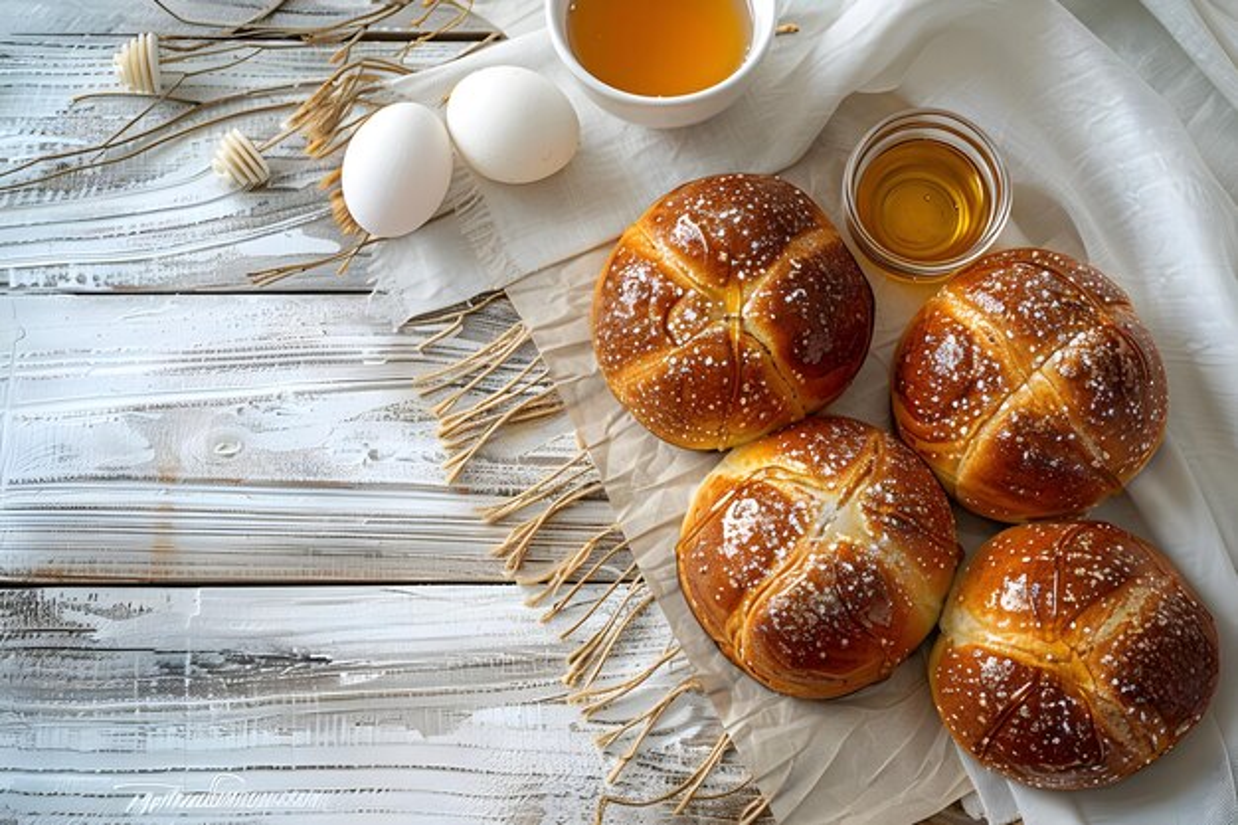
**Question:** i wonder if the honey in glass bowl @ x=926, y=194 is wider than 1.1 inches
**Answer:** Yes

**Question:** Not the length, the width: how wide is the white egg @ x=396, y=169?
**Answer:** Somewhere near 1.7 inches.

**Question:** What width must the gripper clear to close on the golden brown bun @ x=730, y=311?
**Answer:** Around 4.0 inches across.

